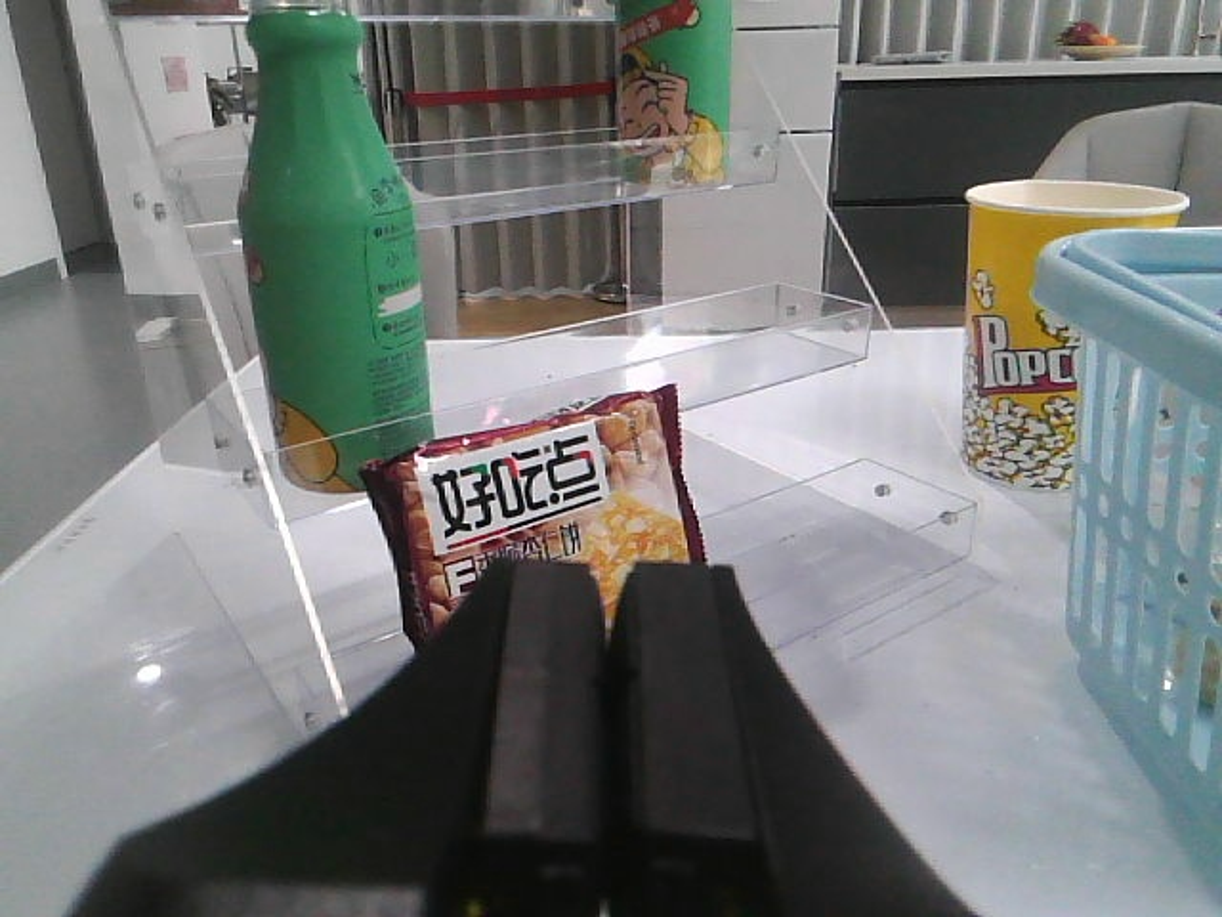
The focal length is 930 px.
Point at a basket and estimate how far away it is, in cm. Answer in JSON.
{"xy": [1138, 291], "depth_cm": 31.7}
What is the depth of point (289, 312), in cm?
35.6
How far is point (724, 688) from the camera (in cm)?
8.7
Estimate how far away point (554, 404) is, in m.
0.409
